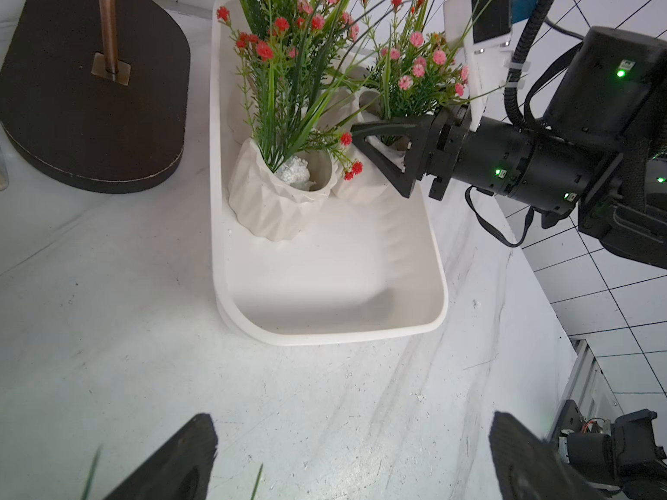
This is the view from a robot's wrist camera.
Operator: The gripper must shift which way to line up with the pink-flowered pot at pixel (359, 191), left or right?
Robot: right
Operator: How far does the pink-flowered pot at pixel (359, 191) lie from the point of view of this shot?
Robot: 14.2 inches
